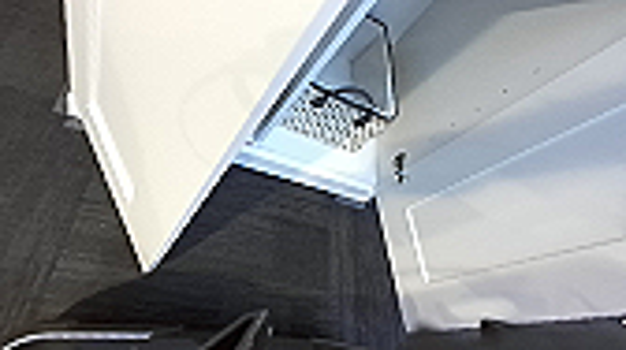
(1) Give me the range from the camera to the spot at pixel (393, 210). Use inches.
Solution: about 37.3in
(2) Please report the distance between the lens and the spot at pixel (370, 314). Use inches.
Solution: about 36.1in
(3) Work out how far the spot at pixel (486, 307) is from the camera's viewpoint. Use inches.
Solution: about 27.0in
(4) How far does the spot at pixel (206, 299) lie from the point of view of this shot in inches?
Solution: about 28.1in
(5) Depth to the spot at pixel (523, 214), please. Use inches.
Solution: about 25.3in
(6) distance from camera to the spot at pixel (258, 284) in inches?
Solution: about 31.0in
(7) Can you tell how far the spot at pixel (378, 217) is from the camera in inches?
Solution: about 42.5in
